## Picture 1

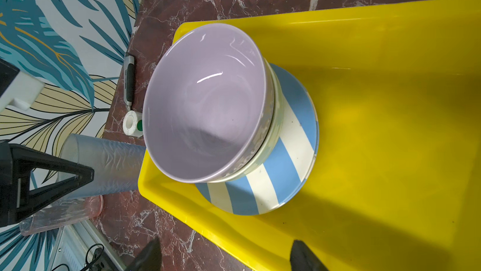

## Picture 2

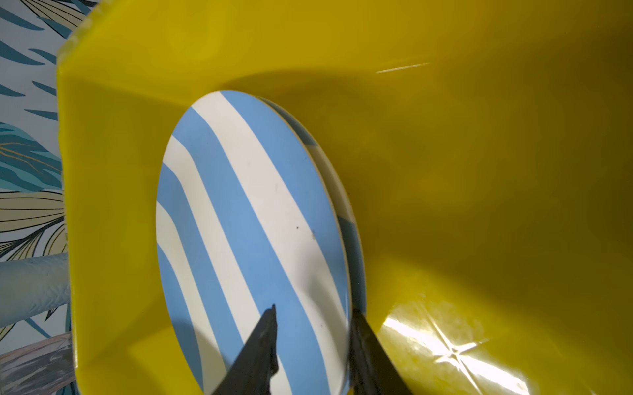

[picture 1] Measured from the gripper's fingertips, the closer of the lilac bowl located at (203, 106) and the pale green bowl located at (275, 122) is the pale green bowl.
